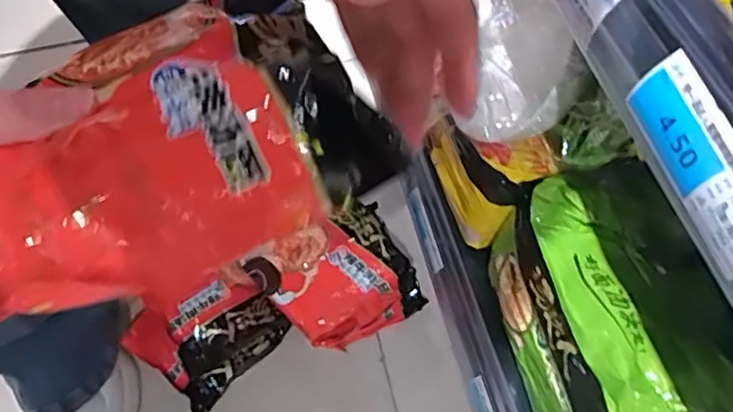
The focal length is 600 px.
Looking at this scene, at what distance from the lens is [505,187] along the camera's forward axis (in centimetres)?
49.7

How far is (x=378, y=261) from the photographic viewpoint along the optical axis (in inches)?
23.97

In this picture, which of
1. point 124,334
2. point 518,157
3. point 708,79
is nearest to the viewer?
point 708,79

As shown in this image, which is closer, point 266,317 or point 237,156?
point 237,156

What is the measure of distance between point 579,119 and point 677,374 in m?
0.175

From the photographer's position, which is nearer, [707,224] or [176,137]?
[176,137]

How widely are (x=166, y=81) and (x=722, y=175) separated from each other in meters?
0.225

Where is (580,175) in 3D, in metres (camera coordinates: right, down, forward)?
(0.165, -0.026, 0.477)

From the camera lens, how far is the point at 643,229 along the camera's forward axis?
1.484ft

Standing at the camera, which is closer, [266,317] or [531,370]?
[531,370]

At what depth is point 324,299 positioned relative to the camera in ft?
1.978

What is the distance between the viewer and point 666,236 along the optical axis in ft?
1.462

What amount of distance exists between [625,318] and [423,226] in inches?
10.11

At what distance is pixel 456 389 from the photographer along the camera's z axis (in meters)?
0.673

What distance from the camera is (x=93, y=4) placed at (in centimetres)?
58.7

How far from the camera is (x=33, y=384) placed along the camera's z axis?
0.592m

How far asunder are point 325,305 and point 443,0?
1.421 feet

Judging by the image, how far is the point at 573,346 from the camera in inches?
17.06

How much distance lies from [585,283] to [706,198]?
0.185 m

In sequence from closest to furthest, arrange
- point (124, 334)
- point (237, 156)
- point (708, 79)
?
1. point (237, 156)
2. point (708, 79)
3. point (124, 334)

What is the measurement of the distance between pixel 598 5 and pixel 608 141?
0.132 metres

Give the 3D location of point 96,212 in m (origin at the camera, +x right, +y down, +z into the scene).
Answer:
(-0.078, 0.002, 0.167)

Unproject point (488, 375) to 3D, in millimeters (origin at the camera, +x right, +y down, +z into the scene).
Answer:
(106, 148, 554)
